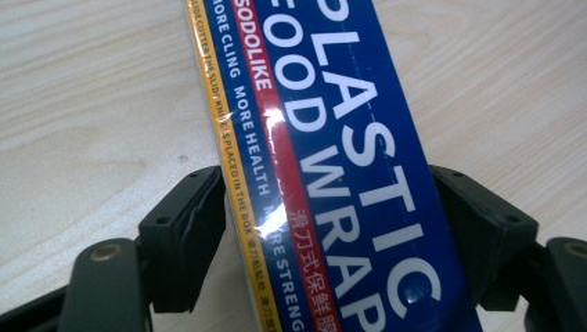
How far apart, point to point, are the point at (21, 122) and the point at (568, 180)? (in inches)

approx. 9.5 in

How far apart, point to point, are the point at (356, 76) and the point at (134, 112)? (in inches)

approx. 3.5 in

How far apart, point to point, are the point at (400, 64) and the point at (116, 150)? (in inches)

approx. 5.1 in

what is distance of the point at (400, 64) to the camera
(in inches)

approx. 5.6 in

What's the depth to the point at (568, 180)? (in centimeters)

approx. 14.8 cm

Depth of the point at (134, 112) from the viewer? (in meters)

approx. 0.118 m

